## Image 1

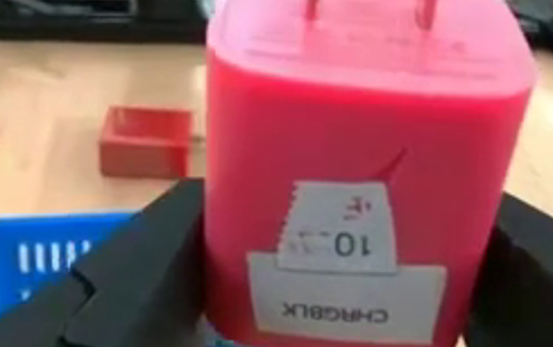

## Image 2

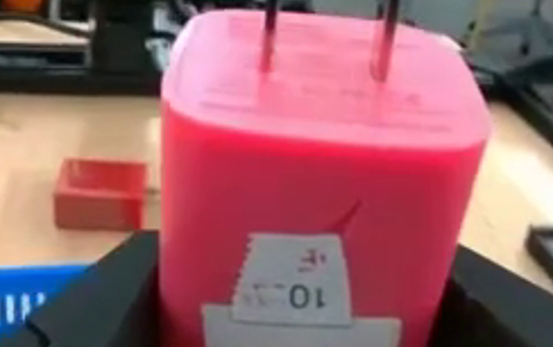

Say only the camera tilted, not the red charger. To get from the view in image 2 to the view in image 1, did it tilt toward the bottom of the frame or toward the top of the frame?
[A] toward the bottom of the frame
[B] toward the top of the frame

A

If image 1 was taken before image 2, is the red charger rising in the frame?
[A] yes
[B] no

B

